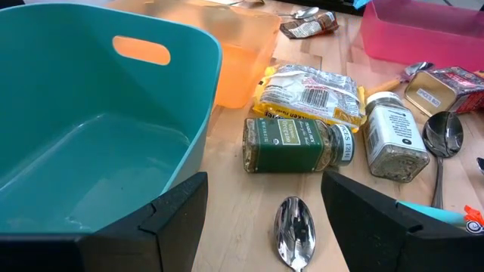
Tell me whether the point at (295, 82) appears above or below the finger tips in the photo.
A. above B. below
A. above
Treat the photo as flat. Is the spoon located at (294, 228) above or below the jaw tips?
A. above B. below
B. below
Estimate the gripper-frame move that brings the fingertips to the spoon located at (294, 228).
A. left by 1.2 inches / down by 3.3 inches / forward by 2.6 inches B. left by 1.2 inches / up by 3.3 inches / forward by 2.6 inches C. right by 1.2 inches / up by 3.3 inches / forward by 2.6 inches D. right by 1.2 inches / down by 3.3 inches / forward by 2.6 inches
D. right by 1.2 inches / down by 3.3 inches / forward by 2.6 inches
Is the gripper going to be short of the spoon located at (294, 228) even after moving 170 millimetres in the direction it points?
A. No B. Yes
A. No
